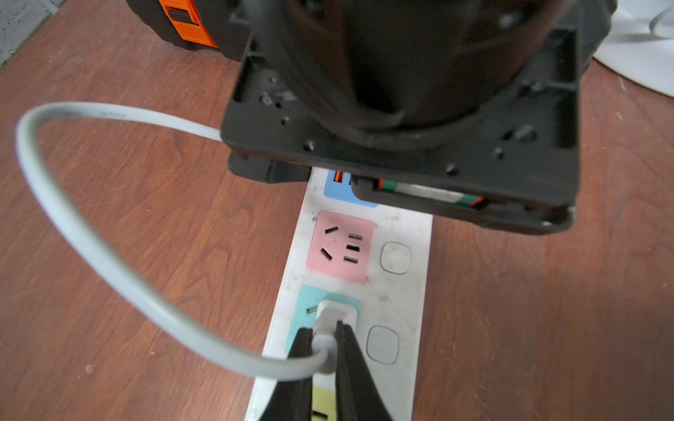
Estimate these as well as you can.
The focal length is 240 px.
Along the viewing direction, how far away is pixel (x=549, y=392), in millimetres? Roughly 131mm from the viewpoint.
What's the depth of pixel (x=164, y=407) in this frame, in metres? Around 0.148m.
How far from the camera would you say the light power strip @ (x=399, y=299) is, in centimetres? The light power strip @ (x=399, y=299) sits about 12.6cm away.
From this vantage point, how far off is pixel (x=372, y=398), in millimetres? Looks like 61mm.
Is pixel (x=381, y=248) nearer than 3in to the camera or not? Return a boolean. false
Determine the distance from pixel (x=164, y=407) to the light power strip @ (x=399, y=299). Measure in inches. About 6.3in.
